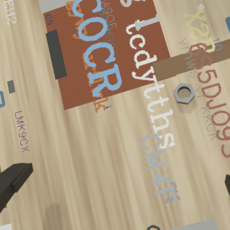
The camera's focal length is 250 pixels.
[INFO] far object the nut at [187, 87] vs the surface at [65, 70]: surface at [65, 70]
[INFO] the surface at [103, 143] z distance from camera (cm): 13.3
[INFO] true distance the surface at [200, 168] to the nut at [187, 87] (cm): 4.1
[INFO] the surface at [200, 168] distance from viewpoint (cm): 11.7
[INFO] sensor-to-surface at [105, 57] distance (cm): 13.9
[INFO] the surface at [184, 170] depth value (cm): 11.9
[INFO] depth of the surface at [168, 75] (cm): 12.8
